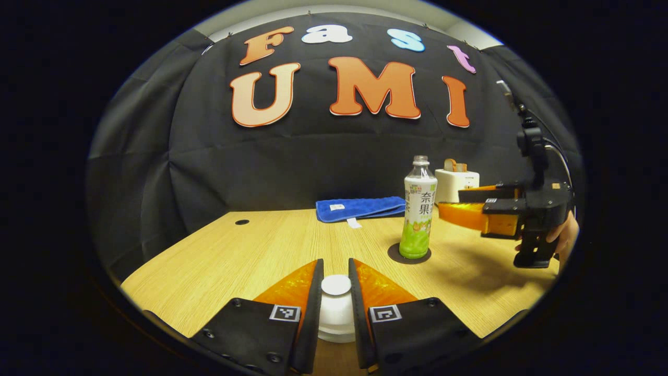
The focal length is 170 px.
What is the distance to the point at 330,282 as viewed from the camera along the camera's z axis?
10.6cm

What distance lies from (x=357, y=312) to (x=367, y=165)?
1.936 feet

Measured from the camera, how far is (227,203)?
2.064ft

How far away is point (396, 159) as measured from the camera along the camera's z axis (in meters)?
0.60

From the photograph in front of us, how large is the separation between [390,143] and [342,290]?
599 mm

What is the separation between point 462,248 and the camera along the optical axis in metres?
0.28

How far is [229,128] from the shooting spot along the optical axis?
534 mm

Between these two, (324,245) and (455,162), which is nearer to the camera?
(324,245)

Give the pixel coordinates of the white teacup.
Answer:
[336, 319]

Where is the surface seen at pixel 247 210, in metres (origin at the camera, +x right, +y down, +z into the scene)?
(-0.381, 0.091, 0.657)

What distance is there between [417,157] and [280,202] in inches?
22.17

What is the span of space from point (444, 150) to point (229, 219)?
93.0 cm

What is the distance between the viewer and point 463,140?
1.778 feet

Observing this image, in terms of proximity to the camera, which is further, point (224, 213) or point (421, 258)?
point (224, 213)

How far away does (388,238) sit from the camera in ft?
1.31

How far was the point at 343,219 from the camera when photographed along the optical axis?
0.55 metres

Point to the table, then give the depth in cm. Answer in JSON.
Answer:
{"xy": [235, 250], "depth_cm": 33.3}

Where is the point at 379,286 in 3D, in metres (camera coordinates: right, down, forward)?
(0.032, 0.075, 0.097)

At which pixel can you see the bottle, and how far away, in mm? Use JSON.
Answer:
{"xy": [419, 208], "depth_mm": 254}
